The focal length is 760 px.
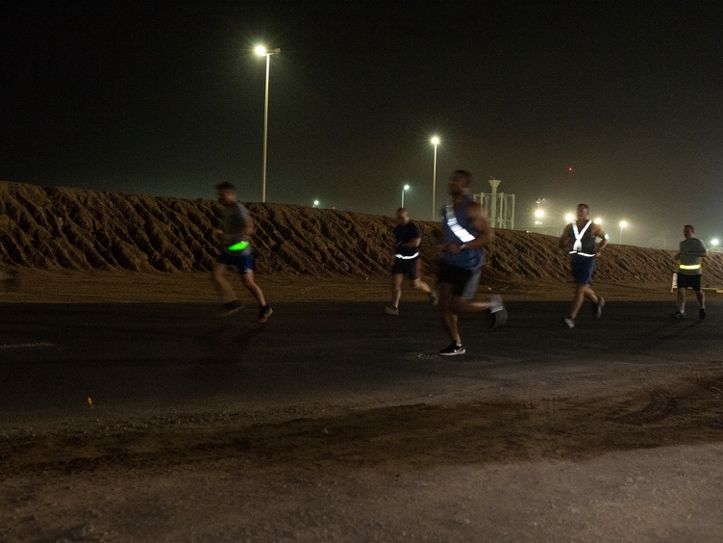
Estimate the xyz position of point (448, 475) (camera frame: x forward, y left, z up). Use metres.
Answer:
(3.76, -0.43, -1.01)

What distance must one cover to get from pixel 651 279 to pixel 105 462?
46.8 metres

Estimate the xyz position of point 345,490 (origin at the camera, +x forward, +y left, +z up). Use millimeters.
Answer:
(3459, 72, -995)

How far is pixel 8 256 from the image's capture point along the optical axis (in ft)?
80.5

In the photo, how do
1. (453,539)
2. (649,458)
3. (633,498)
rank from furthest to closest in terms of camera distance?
(649,458) > (633,498) > (453,539)

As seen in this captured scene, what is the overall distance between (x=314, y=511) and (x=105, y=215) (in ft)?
89.0

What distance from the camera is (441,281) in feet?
24.8

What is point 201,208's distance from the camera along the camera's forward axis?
103 ft

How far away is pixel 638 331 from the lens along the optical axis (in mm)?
11512

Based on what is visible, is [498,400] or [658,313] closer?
[498,400]

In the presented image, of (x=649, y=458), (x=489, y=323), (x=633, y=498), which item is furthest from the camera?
(x=489, y=323)

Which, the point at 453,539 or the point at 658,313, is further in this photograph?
the point at 658,313

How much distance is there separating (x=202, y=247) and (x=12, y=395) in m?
23.6

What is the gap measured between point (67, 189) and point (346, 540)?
28806mm

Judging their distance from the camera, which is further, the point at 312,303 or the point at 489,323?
the point at 312,303

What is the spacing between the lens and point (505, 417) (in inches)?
204

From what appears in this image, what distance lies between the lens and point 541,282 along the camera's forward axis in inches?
1416

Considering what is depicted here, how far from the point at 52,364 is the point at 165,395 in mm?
1639

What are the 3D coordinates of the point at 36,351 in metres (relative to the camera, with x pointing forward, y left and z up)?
(7.34, 3.13, -0.77)

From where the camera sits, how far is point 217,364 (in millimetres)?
7169

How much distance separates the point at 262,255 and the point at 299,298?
11.6 m

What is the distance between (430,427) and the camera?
15.8ft

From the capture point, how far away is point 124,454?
13.0 feet
